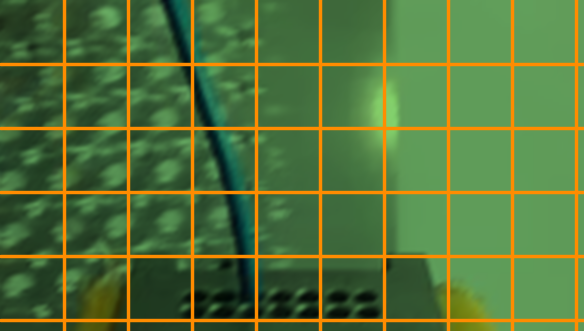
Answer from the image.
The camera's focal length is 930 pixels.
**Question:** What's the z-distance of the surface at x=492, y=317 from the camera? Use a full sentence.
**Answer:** The distance from the camera to the surface at x=492, y=317 comes out to 0.408 metres.

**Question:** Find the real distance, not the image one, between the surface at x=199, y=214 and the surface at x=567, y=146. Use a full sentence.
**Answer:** A string stretched from the surface at x=199, y=214 to the surface at x=567, y=146 would measure 0.160 metres.

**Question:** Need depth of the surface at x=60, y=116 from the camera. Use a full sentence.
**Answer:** The surface at x=60, y=116 is at a depth of 0.352 metres.

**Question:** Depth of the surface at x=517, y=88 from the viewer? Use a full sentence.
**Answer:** The range from the camera to the surface at x=517, y=88 is 0.393 metres.

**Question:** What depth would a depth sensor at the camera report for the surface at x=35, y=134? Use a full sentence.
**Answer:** The depth at the surface at x=35, y=134 is 0.351 metres.

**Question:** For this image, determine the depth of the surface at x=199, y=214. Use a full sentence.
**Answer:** From the viewpoint of this photo, the surface at x=199, y=214 is 0.365 metres away.

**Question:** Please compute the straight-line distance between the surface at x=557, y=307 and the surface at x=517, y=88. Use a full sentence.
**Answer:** The 3D distance between the surface at x=557, y=307 and the surface at x=517, y=88 comes to 0.100 metres.

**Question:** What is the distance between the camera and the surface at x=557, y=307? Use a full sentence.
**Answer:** The surface at x=557, y=307 sits 0.413 metres from the camera.

